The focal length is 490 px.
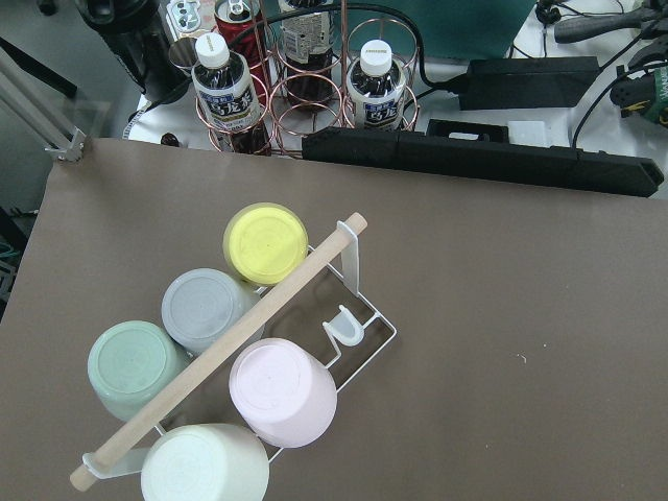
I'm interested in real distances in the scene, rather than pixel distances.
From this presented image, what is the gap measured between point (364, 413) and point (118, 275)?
0.965 feet

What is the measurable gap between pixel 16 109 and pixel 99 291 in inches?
7.67

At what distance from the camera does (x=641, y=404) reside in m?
0.462

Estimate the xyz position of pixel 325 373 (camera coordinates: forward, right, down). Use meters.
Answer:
(0.373, -0.007, 0.092)

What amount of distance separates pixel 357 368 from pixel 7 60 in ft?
1.420

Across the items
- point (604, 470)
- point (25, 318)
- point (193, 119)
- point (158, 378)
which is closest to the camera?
point (158, 378)

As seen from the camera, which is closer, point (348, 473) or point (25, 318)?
point (348, 473)

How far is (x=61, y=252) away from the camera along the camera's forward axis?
526mm

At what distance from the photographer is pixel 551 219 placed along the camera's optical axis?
1.730ft

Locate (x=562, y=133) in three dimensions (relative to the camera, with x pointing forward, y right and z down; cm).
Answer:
(67.5, 31.7, -16.8)

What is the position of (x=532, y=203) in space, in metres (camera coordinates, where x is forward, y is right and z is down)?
(0.535, 0.218, -0.055)

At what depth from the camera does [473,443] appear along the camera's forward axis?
45.5 cm

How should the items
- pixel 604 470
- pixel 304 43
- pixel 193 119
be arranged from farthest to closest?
pixel 193 119 > pixel 304 43 > pixel 604 470

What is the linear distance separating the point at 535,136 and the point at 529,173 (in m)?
0.146

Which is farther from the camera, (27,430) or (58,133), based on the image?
(58,133)

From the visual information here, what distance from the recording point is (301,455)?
455 millimetres

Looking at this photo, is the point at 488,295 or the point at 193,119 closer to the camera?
the point at 488,295

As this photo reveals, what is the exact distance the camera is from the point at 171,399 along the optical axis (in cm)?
30.8

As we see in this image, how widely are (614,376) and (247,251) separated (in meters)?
0.376

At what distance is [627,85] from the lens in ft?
2.043

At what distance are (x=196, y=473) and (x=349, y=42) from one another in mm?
552

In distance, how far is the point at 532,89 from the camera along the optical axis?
2.151 ft

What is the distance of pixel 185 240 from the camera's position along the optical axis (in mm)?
528
